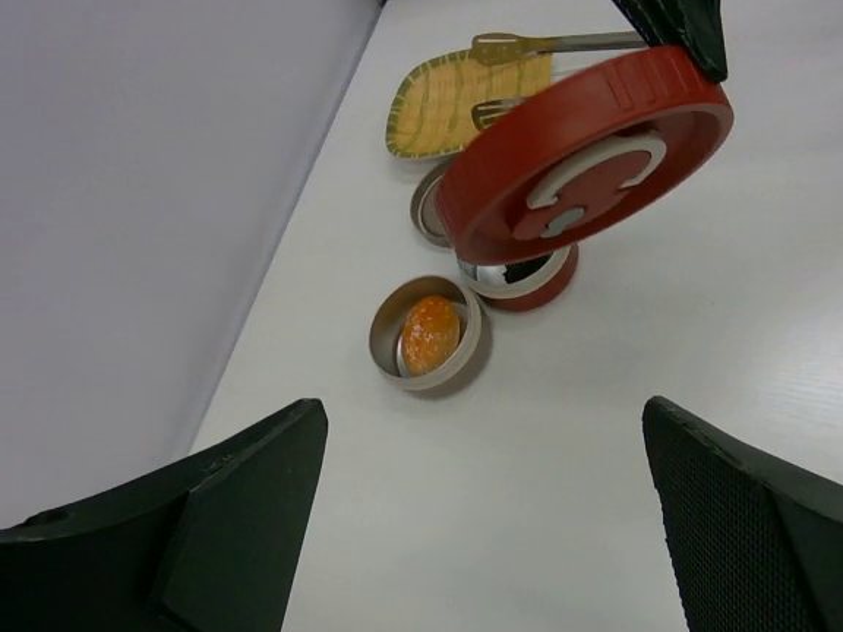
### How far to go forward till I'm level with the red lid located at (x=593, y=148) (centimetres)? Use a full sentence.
Measured along the approach axis, the fingertips are short of the red lid located at (x=593, y=148) by 8.7 cm.

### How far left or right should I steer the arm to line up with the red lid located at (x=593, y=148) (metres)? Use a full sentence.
With respect to the gripper tips, the lateral displacement of the red lid located at (x=593, y=148) is 0.037 m to the right.

